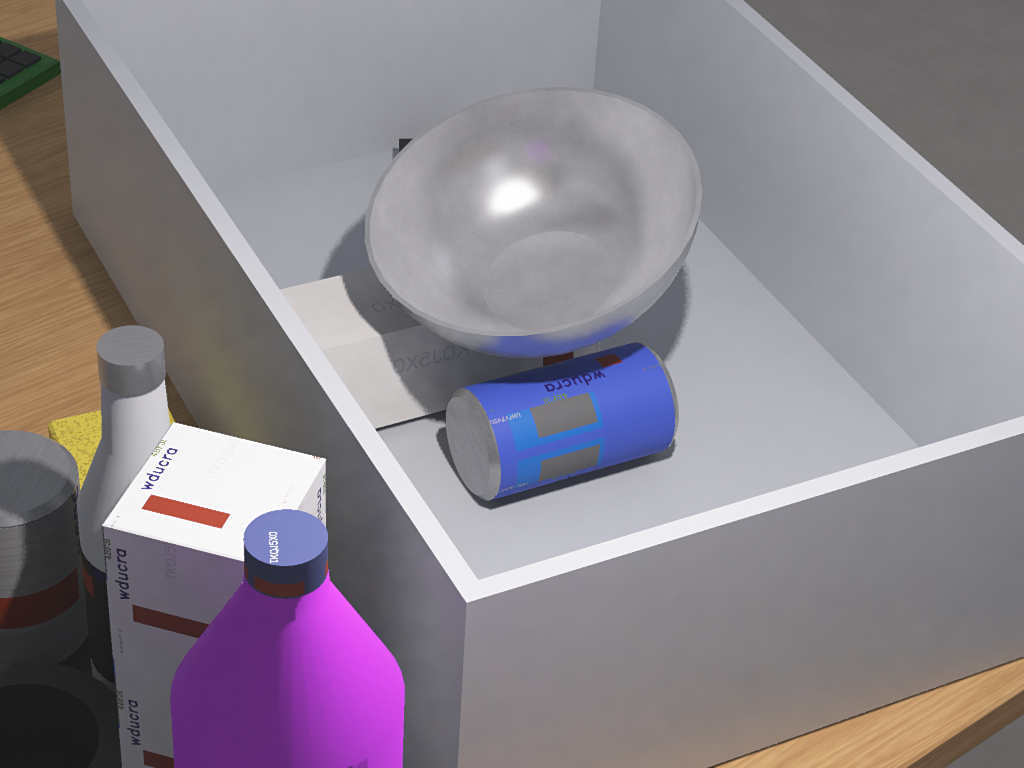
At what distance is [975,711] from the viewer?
1162 mm

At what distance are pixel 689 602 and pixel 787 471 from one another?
0.938 ft

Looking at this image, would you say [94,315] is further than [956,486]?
Yes

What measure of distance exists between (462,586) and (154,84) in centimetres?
58.7

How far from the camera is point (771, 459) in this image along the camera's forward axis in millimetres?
1309

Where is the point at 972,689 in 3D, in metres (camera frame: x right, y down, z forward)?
(0.246, 0.163, 1.175)

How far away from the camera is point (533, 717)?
1029 mm

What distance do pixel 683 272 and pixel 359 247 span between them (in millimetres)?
215

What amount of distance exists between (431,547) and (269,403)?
0.208 metres

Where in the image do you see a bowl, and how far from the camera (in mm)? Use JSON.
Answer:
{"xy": [535, 220], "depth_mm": 1324}

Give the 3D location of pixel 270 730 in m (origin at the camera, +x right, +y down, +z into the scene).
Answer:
(-0.087, 0.125, 0.792)

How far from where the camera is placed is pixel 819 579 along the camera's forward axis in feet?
3.502

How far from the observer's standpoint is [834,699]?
1.135 m

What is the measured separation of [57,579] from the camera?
1.114 meters

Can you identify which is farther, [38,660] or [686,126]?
[686,126]

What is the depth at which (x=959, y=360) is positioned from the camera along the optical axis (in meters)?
1.265

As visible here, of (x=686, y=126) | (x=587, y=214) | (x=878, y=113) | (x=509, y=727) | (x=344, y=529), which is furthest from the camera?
(x=878, y=113)

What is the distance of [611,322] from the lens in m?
1.195
